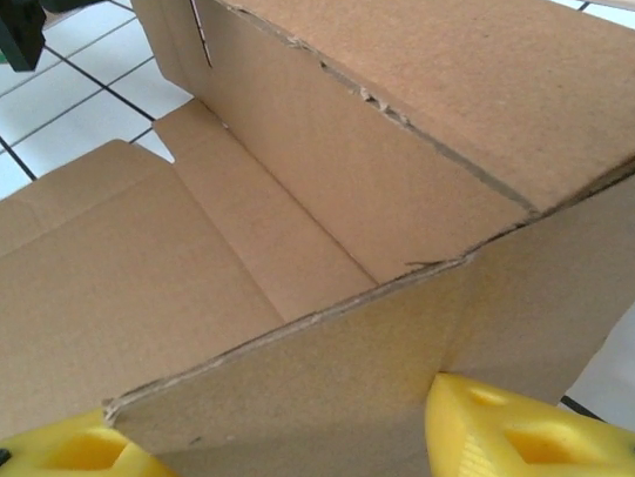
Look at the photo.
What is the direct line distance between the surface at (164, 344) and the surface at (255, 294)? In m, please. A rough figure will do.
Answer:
0.05 m.
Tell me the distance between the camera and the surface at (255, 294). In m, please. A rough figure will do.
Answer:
0.25 m.
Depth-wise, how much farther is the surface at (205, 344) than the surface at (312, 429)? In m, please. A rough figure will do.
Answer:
0.16 m.
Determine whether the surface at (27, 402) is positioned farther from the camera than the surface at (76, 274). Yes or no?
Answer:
No.
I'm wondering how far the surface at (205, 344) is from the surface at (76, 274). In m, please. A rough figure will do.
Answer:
0.11 m.
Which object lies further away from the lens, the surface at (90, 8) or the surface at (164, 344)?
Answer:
The surface at (90, 8).
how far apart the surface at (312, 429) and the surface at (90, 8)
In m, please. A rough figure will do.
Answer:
0.63 m.
